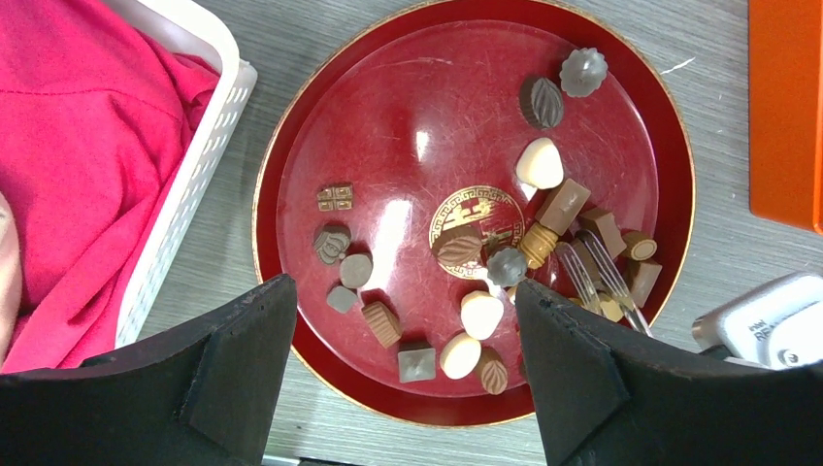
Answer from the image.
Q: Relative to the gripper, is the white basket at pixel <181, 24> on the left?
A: yes
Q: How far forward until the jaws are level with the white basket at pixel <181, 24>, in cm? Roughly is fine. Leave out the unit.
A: 10
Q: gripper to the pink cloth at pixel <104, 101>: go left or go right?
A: left
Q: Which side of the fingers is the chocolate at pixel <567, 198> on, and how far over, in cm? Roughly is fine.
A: 11 to the right
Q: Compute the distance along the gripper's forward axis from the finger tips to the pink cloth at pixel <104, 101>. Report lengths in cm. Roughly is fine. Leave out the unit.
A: 9
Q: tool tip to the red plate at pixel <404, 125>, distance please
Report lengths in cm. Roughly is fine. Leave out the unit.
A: 16
